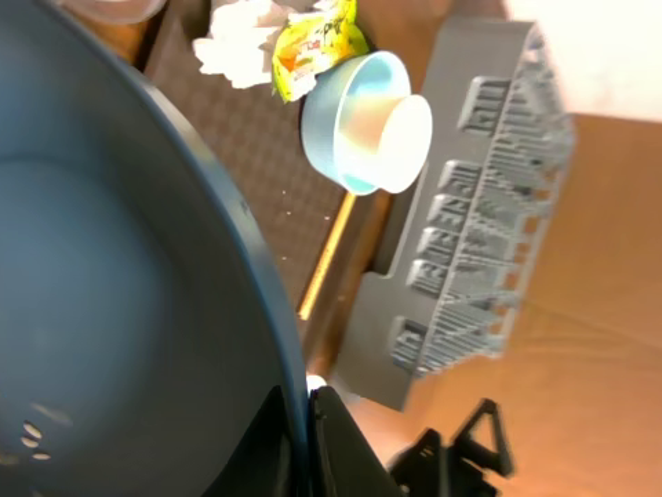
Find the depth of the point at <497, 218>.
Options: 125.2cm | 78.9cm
78.9cm
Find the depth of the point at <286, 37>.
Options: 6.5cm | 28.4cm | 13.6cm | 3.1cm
28.4cm
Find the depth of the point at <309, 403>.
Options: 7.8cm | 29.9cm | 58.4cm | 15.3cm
7.8cm
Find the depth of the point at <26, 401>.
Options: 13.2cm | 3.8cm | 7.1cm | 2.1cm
13.2cm
